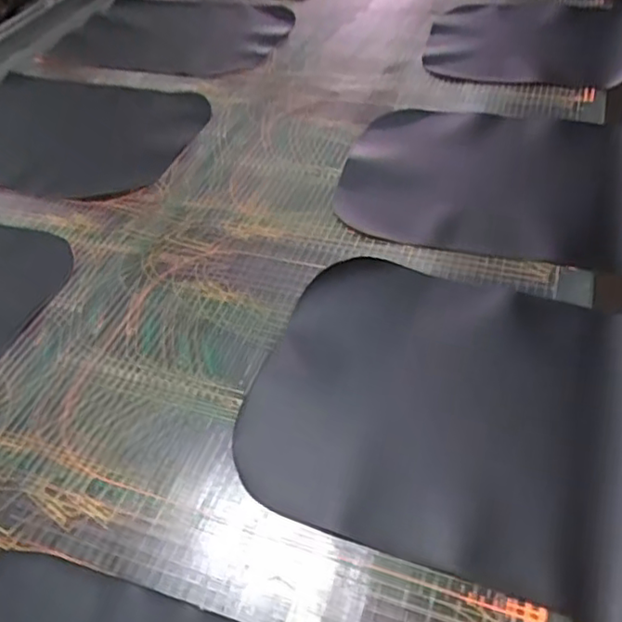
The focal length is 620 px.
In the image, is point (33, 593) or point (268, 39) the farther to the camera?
point (268, 39)

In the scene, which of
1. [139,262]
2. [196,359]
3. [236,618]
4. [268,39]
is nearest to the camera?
[236,618]

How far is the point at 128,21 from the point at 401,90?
0.76m

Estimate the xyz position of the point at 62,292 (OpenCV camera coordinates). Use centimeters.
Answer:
(-30.0, -2.2, 75.0)

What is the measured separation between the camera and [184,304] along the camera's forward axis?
2.360 ft

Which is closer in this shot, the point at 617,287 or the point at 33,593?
the point at 33,593

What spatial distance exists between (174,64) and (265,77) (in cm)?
35.1

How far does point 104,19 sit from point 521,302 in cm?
122.9

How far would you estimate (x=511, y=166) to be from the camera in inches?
33.79

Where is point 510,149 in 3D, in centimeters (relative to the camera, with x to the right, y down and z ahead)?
(27.7, -22.5, 85.2)

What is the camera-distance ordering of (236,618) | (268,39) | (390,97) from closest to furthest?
1. (236,618)
2. (390,97)
3. (268,39)

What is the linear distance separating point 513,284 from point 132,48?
107.9 cm

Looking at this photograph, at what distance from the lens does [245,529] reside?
0.53 meters

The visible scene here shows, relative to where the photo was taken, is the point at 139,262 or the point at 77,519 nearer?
the point at 77,519

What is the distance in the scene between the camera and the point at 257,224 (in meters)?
0.80

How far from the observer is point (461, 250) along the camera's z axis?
2.391ft

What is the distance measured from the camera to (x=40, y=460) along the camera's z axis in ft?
1.94

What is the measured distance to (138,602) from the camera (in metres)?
0.49

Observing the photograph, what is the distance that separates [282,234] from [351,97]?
346 mm

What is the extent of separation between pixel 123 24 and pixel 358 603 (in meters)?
1.37

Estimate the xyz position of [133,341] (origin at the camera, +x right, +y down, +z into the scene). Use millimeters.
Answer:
(-197, 33, 687)

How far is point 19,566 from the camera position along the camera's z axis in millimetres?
523

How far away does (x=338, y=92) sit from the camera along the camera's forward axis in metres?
1.00
